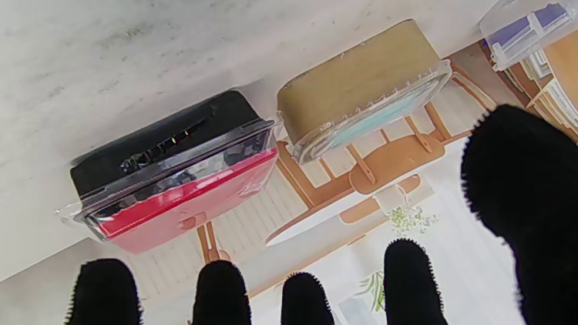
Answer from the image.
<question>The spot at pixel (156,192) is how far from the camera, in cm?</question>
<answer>In camera coordinates, the spot at pixel (156,192) has a depth of 30.4 cm.</answer>
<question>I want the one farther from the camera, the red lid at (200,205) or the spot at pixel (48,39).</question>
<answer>Ranking the red lid at (200,205) and the spot at pixel (48,39) by depth, the farther comes out as the red lid at (200,205).</answer>
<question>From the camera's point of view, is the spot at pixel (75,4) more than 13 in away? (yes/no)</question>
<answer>No.</answer>
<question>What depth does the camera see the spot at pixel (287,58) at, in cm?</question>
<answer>The spot at pixel (287,58) has a depth from the camera of 33.4 cm.</answer>
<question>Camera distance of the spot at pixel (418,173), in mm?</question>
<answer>In camera coordinates, the spot at pixel (418,173) has a depth of 664 mm.</answer>
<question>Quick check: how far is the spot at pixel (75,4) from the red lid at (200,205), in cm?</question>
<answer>The vector from the spot at pixel (75,4) to the red lid at (200,205) has a length of 19.6 cm.</answer>
